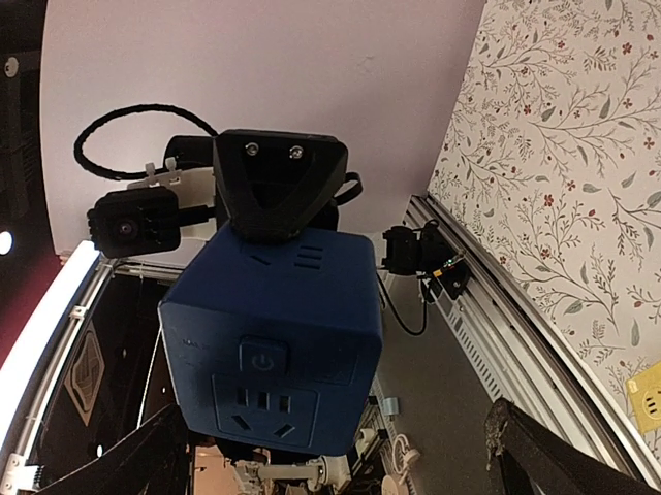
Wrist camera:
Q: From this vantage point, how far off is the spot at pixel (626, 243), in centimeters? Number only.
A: 31.1
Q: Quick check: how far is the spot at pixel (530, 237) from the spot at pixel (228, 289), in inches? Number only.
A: 19.8
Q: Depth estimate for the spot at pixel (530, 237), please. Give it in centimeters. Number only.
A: 47.4
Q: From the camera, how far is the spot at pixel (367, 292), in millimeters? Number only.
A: 100
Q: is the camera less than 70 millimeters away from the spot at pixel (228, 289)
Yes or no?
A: no
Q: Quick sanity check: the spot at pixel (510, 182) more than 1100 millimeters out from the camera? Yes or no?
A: no
